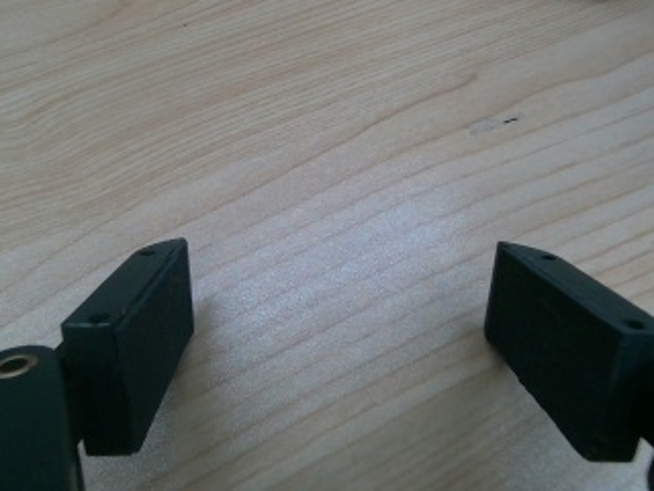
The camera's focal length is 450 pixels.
Estimate depth: the surface at (170, 150). I need it in millimetres. Digits only. -> 129
which of the surface at (29, 19) and the surface at (499, 320) does the camera see from farther away -> surface at (29, 19)
What's the z-distance of the surface at (401, 444) from the camera, in millimetres? Digits only. -> 95
